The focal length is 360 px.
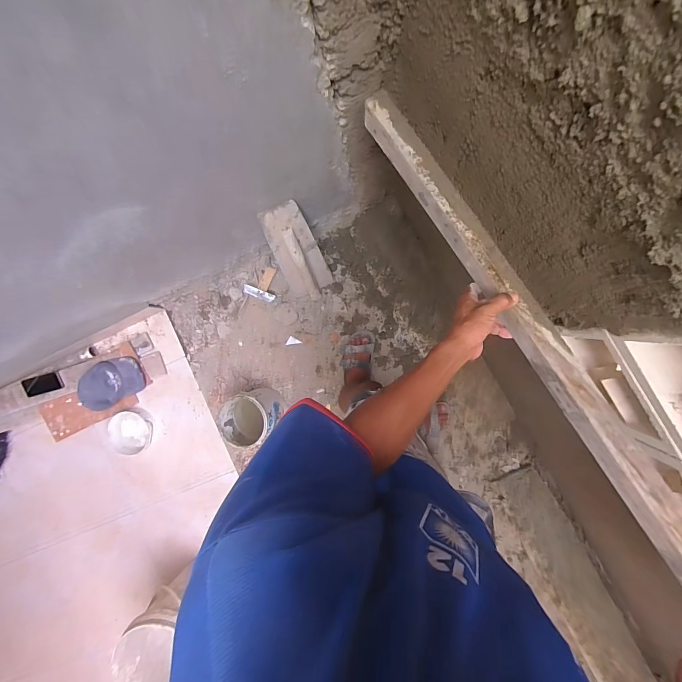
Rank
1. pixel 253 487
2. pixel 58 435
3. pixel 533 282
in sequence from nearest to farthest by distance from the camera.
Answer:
pixel 253 487
pixel 533 282
pixel 58 435

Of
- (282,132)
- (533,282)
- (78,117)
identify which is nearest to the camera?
(78,117)

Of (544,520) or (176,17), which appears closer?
(176,17)

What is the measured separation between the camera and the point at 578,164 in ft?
1.13

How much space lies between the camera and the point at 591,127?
1.012 ft

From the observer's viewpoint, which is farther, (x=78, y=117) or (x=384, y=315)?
(x=384, y=315)

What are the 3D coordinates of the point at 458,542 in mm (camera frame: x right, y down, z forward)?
(101, 172, 304)

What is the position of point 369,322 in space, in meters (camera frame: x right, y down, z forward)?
(0.103, -0.068, 1.287)

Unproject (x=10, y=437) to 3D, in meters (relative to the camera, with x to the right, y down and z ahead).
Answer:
(-1.308, 0.380, 1.405)

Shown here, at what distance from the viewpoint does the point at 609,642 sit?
117.3cm

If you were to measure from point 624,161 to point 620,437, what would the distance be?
0.36 metres

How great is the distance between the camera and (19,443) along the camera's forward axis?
4.563ft

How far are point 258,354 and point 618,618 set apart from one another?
4.946 ft

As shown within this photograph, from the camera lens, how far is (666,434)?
461 millimetres

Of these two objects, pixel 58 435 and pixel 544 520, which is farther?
pixel 58 435

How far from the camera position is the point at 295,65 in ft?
1.75

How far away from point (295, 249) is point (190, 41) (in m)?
0.61

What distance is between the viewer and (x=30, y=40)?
35.7cm

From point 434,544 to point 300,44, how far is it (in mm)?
633

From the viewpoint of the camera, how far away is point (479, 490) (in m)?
1.25

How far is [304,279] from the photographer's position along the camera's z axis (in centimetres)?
116.0

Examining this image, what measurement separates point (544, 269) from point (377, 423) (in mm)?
340

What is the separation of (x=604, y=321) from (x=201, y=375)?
1.27 meters
